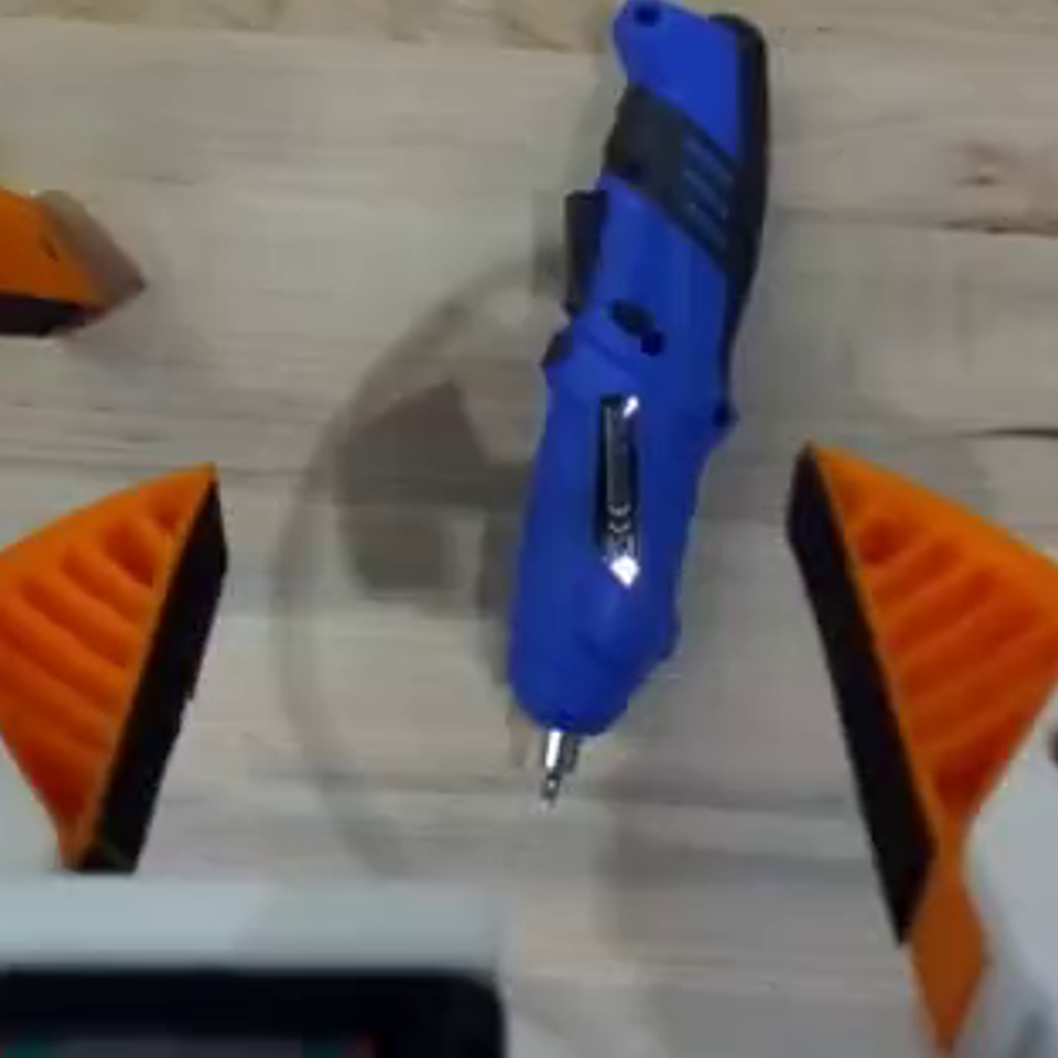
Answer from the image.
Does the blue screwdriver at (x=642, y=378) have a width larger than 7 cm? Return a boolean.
False
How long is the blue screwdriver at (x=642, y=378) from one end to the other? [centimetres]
Approximately 20.3 cm
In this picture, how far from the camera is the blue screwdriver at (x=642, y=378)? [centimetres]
Approximately 33.7 cm
